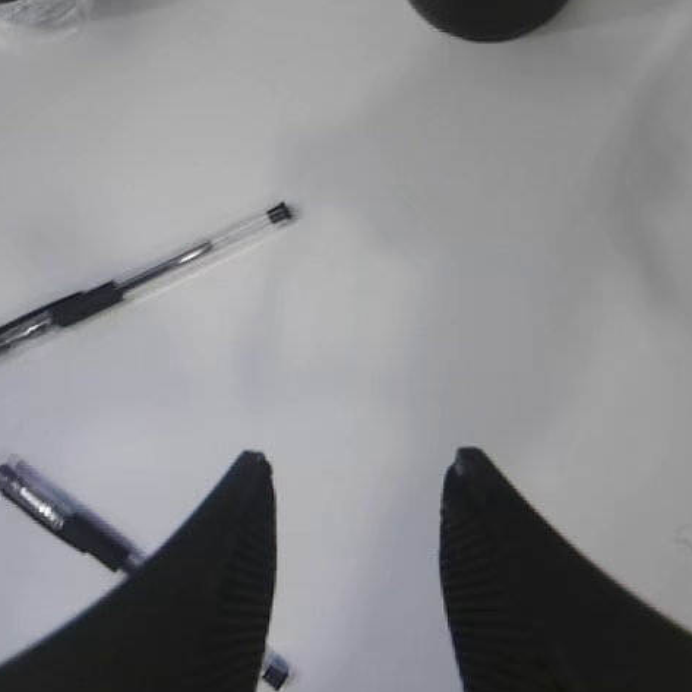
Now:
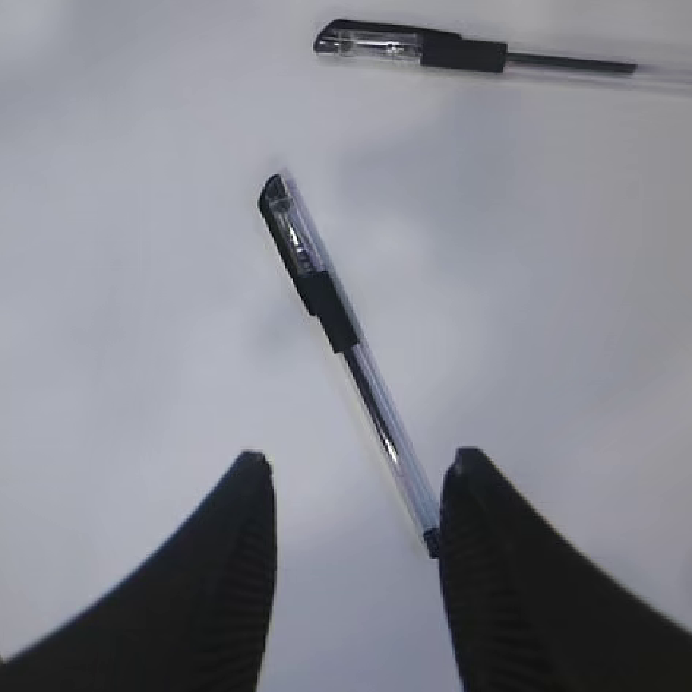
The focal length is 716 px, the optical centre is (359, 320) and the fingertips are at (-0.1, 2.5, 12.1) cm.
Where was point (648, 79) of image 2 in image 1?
[226, 244]
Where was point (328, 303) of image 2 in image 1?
[89, 537]
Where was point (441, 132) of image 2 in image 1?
[108, 364]
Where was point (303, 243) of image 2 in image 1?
[48, 503]
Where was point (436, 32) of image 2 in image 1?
[61, 301]
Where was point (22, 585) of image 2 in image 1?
out of view
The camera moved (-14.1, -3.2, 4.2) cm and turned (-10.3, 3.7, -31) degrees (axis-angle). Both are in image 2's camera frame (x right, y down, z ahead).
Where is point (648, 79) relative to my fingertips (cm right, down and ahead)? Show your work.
In image 1: (226, 244)
Lens distortion: small
Without the rotation = (226, 244) rotated by (10.3, -3.7, 31) degrees = (270, 40)
Parallax in x = 270 - 648 = -378 px
Pixels from centre = 270 - 359 = -89 px
Depth = (focal length · move right - pixels from centre · move ahead) / parallax = (716 · (-14.1) - (-89) · 4.2) / (-378) = (-10095.6 - (-373.8)) / (-378) = -9721.8 / (-378) = 25.7 cm
Right of the camera = (x - centre x) · depth / focal length = (648 - 359) · 25.7 / 716 = 10.4 cm
Down from the camera = (y - centre y) · depth / focal length = (79 - 320) · 25.7 / 716 = -8.7 cm
Offset = (right, down, depth) - fingertips = (10.4, -8.7, 25.7) - (-0.1, 2.5, 12.1) = (10.5, -11.2, 13.6) cm
Between the fingers? no
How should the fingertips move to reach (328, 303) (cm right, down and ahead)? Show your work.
In image 1: (89, 537)
Lens distortion: small
Without the rotation = (89, 537) rotated by (10.3, -3.7, 31) degrees = (1, 231)
Parallax in x = 1 - 328 = -327 px
Pixels from centre = 1 - 359 = -358 px
Depth = (focal length · move right - pixels from centre · move ahead) / parallax = (716 · (-14.1) - (-358) · 4.2) / (-327) = (-10095.6 - (-1503.6)) / (-327) = -8592 / (-327) = 26.3 cm
Right of the camera = (x - centre x) · depth / focal length = (328 - 359) · 26.3 / 716 = -1.1 cm
Down from the camera = (y - centre y) · depth / focal length = (303 - 320) · 26.3 / 716 = -0.6 cm
Offset = (right, down, depth) - fingertips = (-1.1, -0.6, 26.3) - (-0.1, 2.5, 12.1) = (-1.0, -3.1, 14.2) cm
Between the fingers? no
